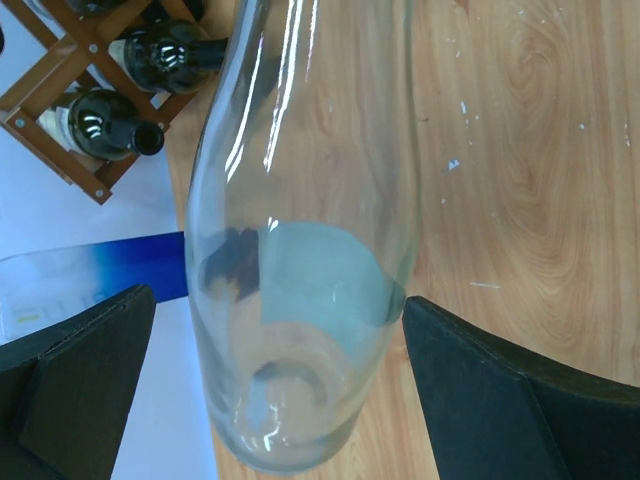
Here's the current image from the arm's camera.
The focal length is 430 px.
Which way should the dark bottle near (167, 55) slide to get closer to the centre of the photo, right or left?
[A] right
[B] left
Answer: A
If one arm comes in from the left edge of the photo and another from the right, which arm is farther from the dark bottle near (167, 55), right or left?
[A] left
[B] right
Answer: B
